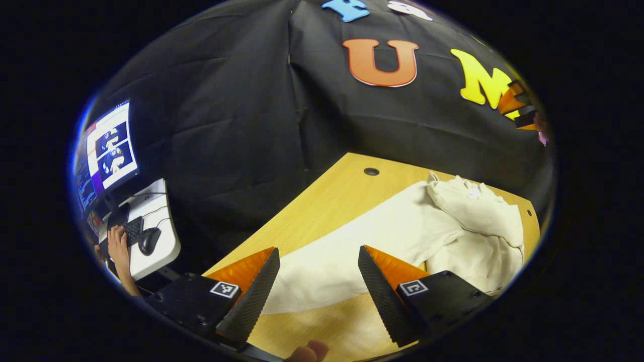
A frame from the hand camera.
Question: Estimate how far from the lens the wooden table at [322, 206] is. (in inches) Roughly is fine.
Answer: 14 in

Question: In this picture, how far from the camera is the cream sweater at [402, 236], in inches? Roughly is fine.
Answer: 11 in

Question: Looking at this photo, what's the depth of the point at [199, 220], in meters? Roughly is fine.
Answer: 0.67 m

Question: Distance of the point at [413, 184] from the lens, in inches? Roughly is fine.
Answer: 16 in

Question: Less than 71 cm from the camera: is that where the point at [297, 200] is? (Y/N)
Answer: Y

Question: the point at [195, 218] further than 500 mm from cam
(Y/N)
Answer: Y

